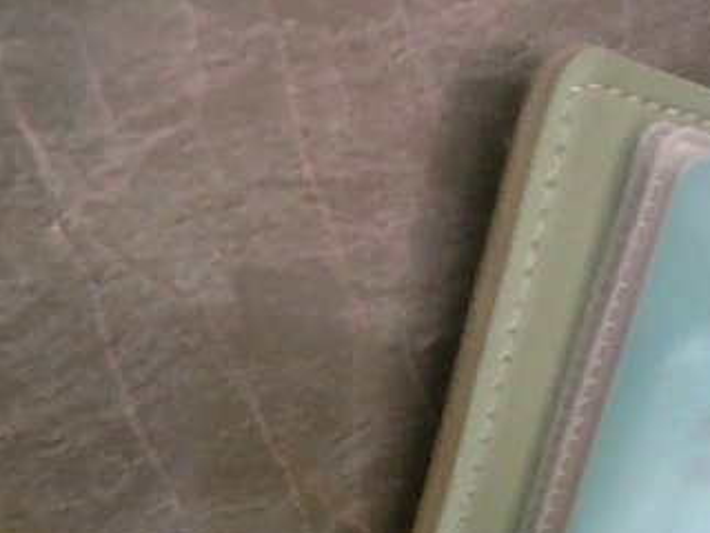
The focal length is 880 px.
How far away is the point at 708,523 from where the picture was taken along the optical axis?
0.107 meters

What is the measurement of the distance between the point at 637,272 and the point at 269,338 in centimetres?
4.0

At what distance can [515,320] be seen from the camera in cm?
8.9

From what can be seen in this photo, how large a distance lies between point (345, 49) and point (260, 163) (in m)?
0.013

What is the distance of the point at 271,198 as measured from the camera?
0.262 feet

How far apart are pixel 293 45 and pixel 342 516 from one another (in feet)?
0.156

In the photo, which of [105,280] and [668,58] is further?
[668,58]

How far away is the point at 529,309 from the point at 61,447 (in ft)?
0.155

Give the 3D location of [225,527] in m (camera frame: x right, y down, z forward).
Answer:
(-0.013, 0.026, 0.085)

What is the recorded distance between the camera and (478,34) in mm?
85

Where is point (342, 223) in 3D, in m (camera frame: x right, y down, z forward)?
(-0.001, -0.004, 0.084)

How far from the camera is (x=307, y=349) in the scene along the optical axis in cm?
8.5

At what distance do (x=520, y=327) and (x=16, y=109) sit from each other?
51 mm

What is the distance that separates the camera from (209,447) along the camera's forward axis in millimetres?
83

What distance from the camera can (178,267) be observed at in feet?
0.254

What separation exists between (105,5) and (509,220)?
4.1 centimetres

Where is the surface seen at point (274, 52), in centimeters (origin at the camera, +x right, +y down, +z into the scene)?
(-0.7, -1.8, 7.7)

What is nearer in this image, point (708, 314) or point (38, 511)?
point (38, 511)

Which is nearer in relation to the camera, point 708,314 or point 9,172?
point 9,172

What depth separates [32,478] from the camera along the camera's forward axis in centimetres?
7.6

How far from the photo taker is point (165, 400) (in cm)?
8.0
